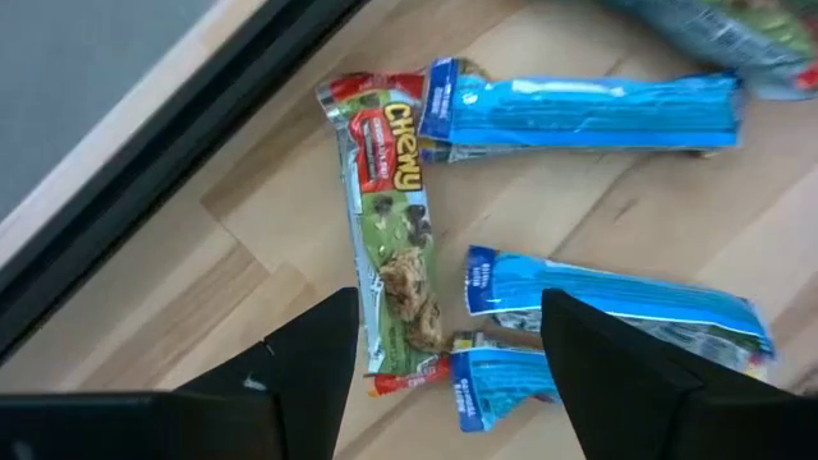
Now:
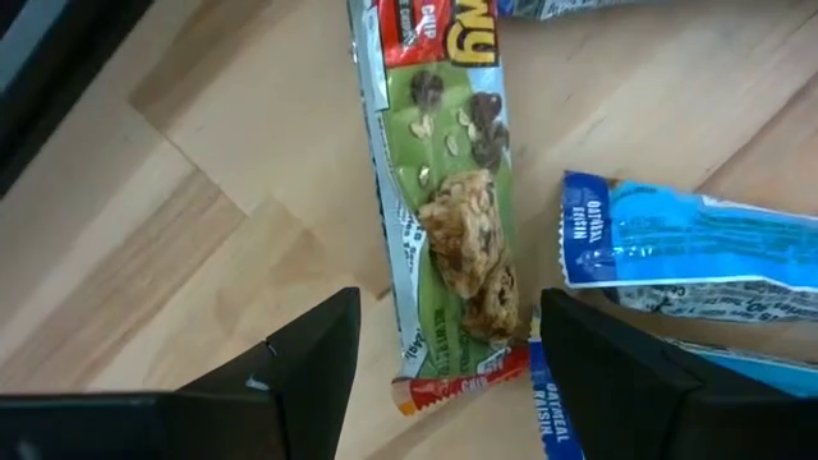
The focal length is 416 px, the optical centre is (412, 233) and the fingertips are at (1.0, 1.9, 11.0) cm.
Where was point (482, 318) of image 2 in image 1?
[418, 334]
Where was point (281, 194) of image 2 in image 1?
[293, 260]
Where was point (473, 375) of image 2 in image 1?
[414, 374]
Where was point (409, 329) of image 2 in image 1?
[373, 341]
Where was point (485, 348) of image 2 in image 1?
[421, 354]
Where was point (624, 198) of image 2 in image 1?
[500, 262]
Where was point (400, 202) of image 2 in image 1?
[369, 264]
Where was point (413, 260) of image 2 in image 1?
[376, 299]
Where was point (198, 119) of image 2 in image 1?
[244, 214]
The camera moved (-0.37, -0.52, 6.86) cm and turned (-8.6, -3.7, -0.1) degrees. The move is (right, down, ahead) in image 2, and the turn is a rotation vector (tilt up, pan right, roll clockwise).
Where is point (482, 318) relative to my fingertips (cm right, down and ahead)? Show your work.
Same point in image 1: (418, 334)
Lens distortion: small
With the camera's turn undone = (418, 334) rotated by (8.6, 3.7, 0.1) degrees = (444, 270)
Parallax in y = 270 - 318 = -48 px
Pixels from centre = 270 - 233 = 37 px
Depth = (focal length * move down - pixels from centre * move ahead) / parallax = (416 * (-0.52) - 37 * 6.86) / (-48) = (-216.32 - 253.82) / (-48) = -470.14 / (-48) = 9.8 cm
Right of the camera = (x - centre x) * depth / focal length = (482 - 412) * 9.8 / 416 = 1.6 cm
Down from the camera = (y - centre y) * depth / focal length = (318 - 233) * 9.8 / 416 = 2.0 cm
From the fingertips = (right, down, depth) - fingertips = (1.6, 2.0, 9.8) - (1.0, 1.9, 11.0) = (0.6, 0.1, -1.2) cm
If I closed now, would that point be between the fingertips? yes
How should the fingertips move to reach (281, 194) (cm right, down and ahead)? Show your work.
Same point in image 1: (293, 260)
Lens distortion: small
With the camera's turn undone = (293, 260) rotated by (8.6, 3.7, 0.1) degrees = (321, 197)
Parallax in x = 321 - 281 = 40 px
Pixels from centre = 321 - 412 = -91 px
Depth = (focal length * move right - pixels from centre * move ahead) / parallax = (416 * (-0.37) - (-91) * 6.86) / 40 = (-153.92 - (-624.26)) / 40 = 470.34 / 40 = 11.8 cm
Right of the camera = (x - centre x) * depth / focal length = (281 - 412) * 11.8 / 416 = -3.7 cm
Down from the camera = (y - centre y) * depth / focal length = (194 - 233) * 11.8 / 416 = -1.1 cm
From the fingertips = (right, down, depth) - fingertips = (-3.7, -1.1, 11.8) - (1.0, 1.9, 11.0) = (-4.7, -3.0, 0.8) cm
If I closed now, would that point be between the fingertips? no
